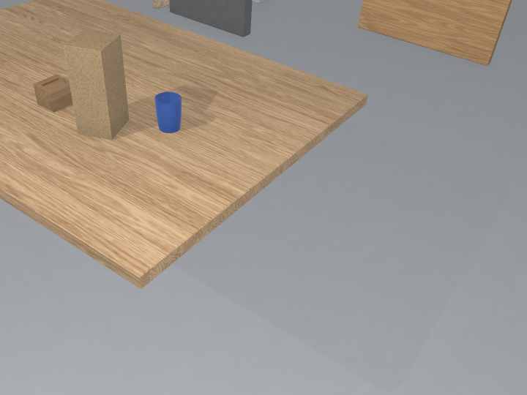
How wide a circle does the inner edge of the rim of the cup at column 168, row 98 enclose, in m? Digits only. 0.05
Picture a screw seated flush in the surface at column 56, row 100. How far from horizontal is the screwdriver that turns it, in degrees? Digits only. 0
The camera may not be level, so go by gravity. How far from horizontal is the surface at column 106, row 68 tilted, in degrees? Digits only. 89
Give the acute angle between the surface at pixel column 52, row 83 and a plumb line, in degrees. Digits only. 87
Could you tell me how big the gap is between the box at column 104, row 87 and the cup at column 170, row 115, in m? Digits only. 0.06
